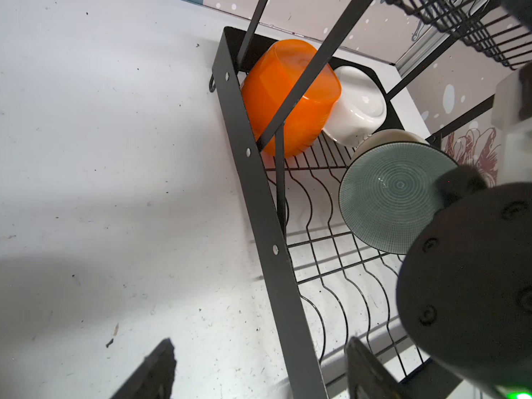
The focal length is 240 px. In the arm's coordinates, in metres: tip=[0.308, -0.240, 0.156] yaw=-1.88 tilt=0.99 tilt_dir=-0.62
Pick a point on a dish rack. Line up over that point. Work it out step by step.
Dish rack: at (270, 230)
Going straight down, the gripper lands at: (186, 344)
Offset right in the image ≈ 0.054 m
Offset up in the image ≈ 0.087 m
Image right, in the arm's axes = (cos(yaw), sin(yaw)) = (cos(-1.88), sin(-1.88)) = (-0.304, -0.953)
Image up, in the arm's axes = (-sin(yaw), cos(yaw)) = (0.953, -0.304)
Move = offset right × image right + offset up × image up = 0.054 × (-0.304, -0.953) + 0.087 × (0.953, -0.304) = (0.066, -0.078) m
Target = tip + move = (0.308, -0.240) + (0.066, -0.078) = (0.374, -0.318) m
Length of the move = √(0.066² + (-0.078)²) = 0.102 m
Lined up already (within 0.02 m)? 0.102 ≥ 0.02, so no
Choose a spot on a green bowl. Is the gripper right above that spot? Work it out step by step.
Green bowl: at (389, 194)
Going straight down, the gripper lands at: (186, 344)
Offset right in the image ≈ 0.178 m
Offset up in the image ≈ 0.130 m
Image right, in the arm's axes = (cos(yaw), sin(yaw)) = (cos(-1.88), sin(-1.88)) = (-0.304, -0.953)
Image up, in the arm's axes = (-sin(yaw), cos(yaw)) = (0.953, -0.304)
Move = offset right × image right + offset up × image up = 0.178 × (-0.304, -0.953) + 0.130 × (0.953, -0.304) = (0.070, -0.209) m
Target = tip + move = (0.308, -0.240) + (0.070, -0.209) = (0.378, -0.449) m
Length of the move = √(0.070² + (-0.209)²) = 0.220 m
Lined up (within 0.02 m)? 0.220 ≥ 0.02, so no
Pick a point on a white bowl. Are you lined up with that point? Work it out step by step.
White bowl: at (359, 104)
Going straight down, the gripper lands at: (186, 344)
Offset right in the image ≈ 0.186 m
Offset up in the image ≈ 0.273 m
Image right, in the arm's axes = (cos(yaw), sin(yaw)) = (cos(-1.88), sin(-1.88)) = (-0.304, -0.953)
Image up, in the arm's axes = (-sin(yaw), cos(yaw)) = (0.953, -0.304)
Move = offset right × image right + offset up × image up = 0.186 × (-0.304, -0.953) + 0.273 × (0.953, -0.304) = (0.204, -0.260) m
Target = tip + move = (0.308, -0.240) + (0.204, -0.260) = (0.512, -0.500) m
Length of the move = √(0.204² + (-0.260)²) = 0.330 m
Lined up (within 0.02 m)? 0.330 ≥ 0.02, so no
